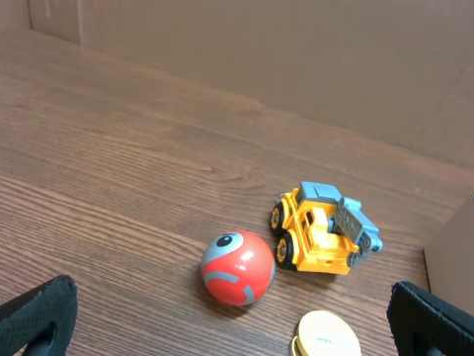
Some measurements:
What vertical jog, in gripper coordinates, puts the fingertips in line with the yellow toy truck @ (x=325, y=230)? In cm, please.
9.0 centimeters down
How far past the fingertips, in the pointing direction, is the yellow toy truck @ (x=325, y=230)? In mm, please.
approx. 158 millimeters
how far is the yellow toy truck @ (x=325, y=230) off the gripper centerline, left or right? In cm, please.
7.8 centimeters right
